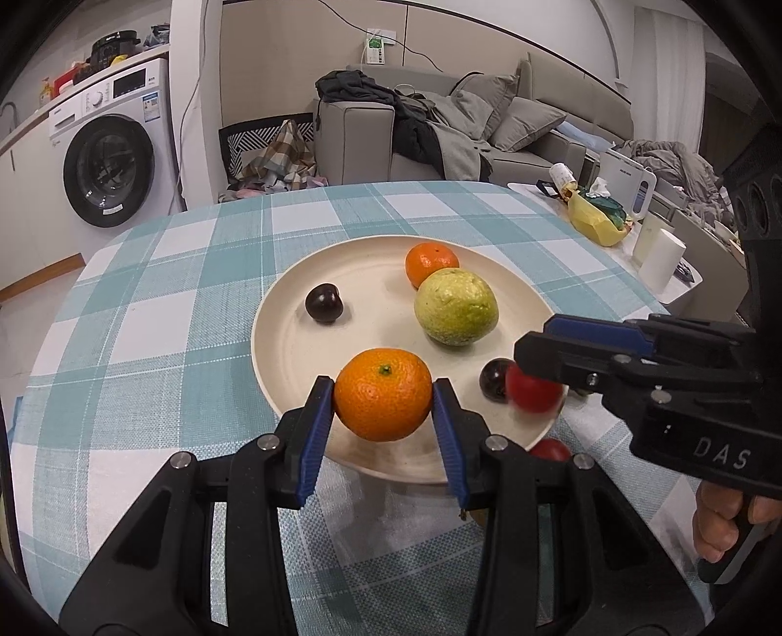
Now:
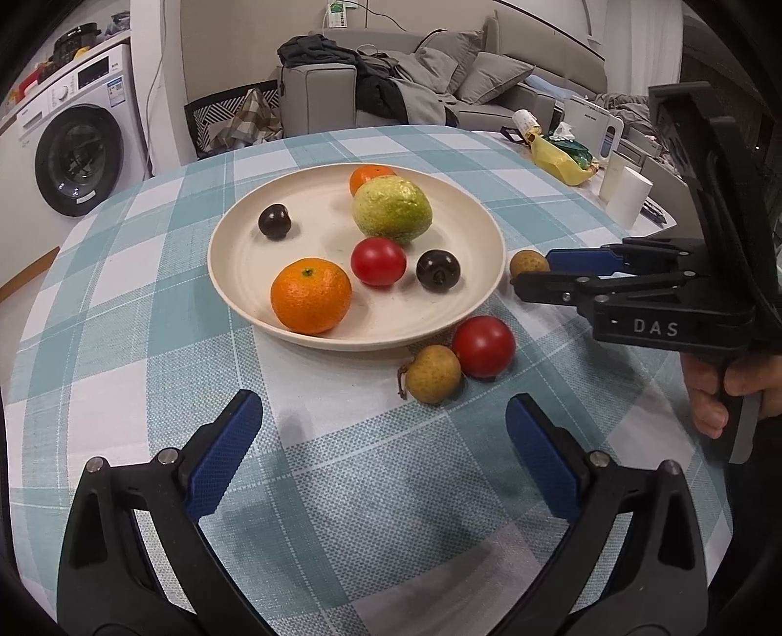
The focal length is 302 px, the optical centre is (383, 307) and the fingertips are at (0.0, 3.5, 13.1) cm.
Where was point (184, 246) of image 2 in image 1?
[218, 312]
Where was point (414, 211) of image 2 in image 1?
[485, 316]
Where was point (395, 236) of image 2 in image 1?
[460, 340]
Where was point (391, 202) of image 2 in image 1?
[463, 306]
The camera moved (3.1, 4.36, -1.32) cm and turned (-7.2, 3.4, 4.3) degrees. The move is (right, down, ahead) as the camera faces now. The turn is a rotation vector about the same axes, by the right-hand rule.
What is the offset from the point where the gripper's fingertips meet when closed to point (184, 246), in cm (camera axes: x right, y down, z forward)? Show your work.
In image 1: (218, 312)
Lens distortion: too large to triangulate
Depth by eye ≈ 23.2 cm
Right of the camera ≈ -18.4 cm
Down from the camera ≈ -5.7 cm
Offset = (right, down, depth) − fingertips = (-18.4, -5.7, 23.2) − (0.0, 3.5, 13.1) = (-18.4, -9.2, 10.1) cm
Between the fingers? no
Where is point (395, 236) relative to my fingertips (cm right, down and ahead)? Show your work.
In image 1: (460, 340)
Lens distortion: small
Without the rotation = (460, 340) rotated by (7.2, -3.4, -4.3) degrees = (442, 297)
Parallax in y = 297 − 236 = 61 px
Pixels from centre = 297 − 307 = -10 px
Depth = (focal length × move down − pixels from centre × move ahead) ÷ parallax = (302 × 4.36 − (-10) × (-1.32)) ÷ 61 = (1316.72 − 13.2) ÷ 61 = 1303.52 ÷ 61 = 21.4 cm
Right of the camera ≈ 0.9 cm
Down from the camera ≈ -5.2 cm
Offset = (right, down, depth) − fingertips = (0.9, -5.2, 21.4) − (0.0, 3.5, 13.1) = (0.9, -8.7, 8.3) cm
Between the fingers? no
